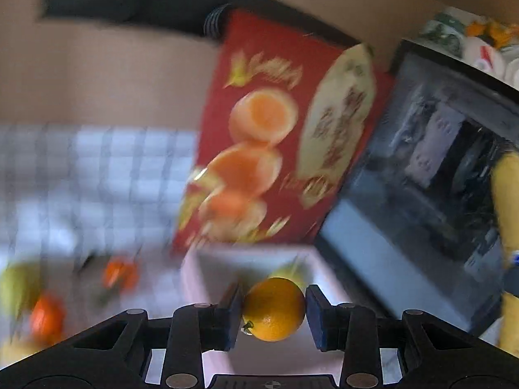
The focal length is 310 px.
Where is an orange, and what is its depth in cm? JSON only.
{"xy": [274, 308], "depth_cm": 12.7}
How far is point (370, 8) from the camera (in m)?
0.417
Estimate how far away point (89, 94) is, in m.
0.313
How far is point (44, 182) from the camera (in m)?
0.320
